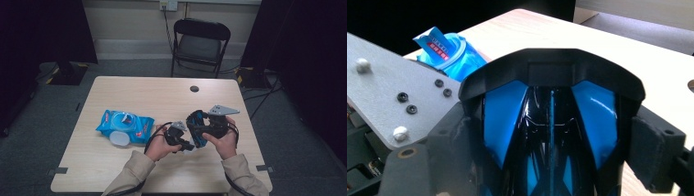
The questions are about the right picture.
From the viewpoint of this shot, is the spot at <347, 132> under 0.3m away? yes
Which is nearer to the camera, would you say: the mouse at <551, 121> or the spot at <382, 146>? the mouse at <551, 121>
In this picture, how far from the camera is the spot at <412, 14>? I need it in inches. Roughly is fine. 28in
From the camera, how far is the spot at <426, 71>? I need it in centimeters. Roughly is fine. 12cm
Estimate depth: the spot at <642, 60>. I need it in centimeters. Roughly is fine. 37cm
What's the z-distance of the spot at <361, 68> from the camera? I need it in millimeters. 96mm
